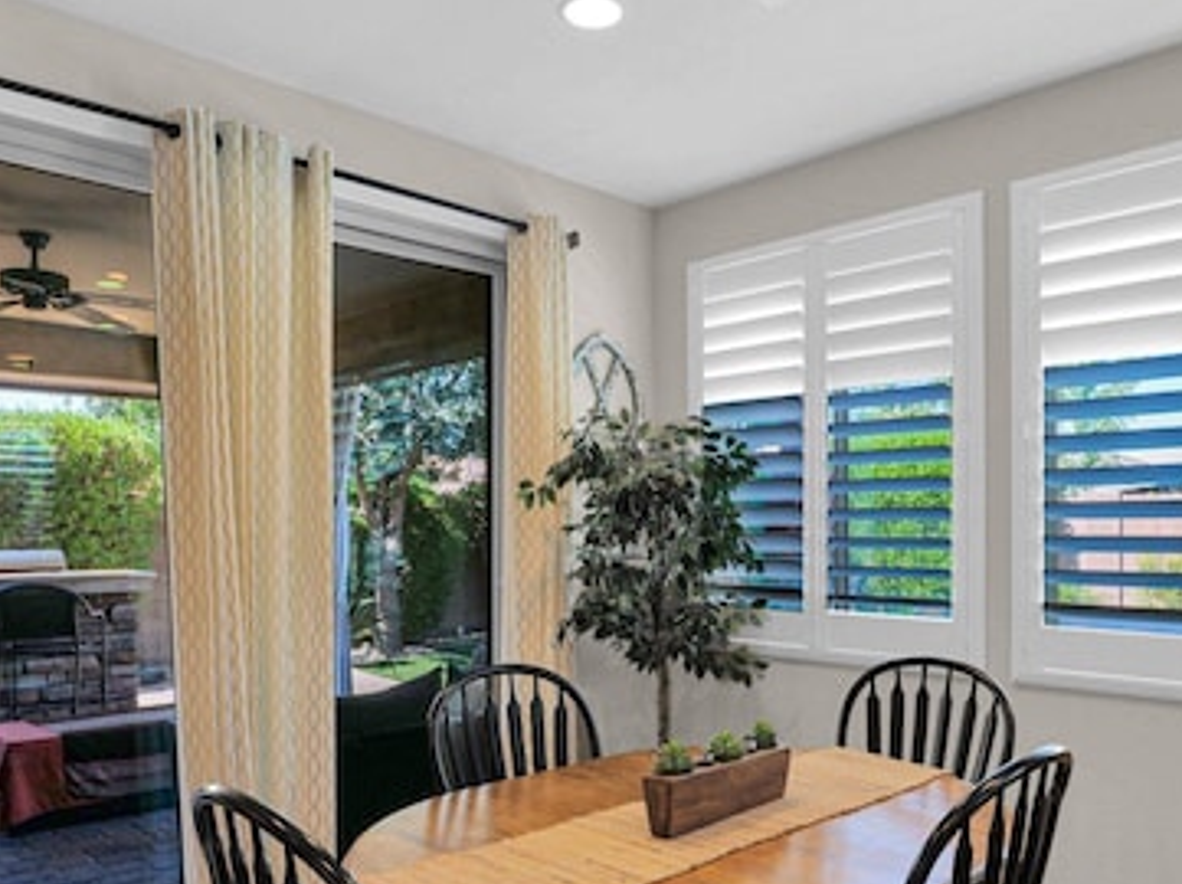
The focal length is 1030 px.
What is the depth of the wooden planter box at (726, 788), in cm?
211.5
